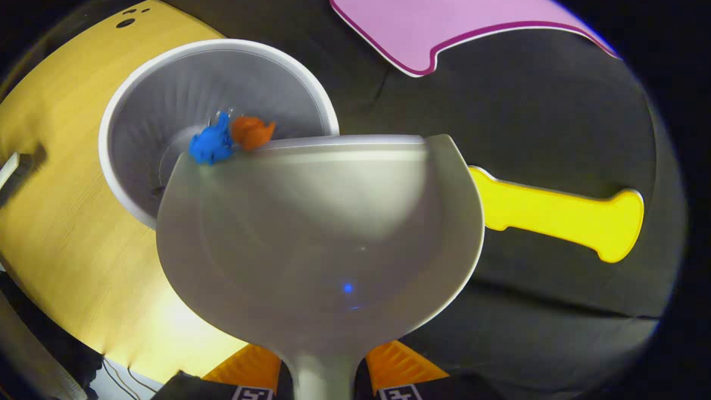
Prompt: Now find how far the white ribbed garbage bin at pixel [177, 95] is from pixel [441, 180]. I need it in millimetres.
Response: 277 millimetres

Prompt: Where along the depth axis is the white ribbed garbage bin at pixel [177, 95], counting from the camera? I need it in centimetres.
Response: 18.5 centimetres

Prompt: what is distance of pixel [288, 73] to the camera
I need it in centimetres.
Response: 21.9 centimetres

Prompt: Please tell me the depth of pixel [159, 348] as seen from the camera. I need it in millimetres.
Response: 247 millimetres

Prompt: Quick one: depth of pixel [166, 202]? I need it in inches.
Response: 4.9 inches

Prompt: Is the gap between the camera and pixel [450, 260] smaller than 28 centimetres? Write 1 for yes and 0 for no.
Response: 1

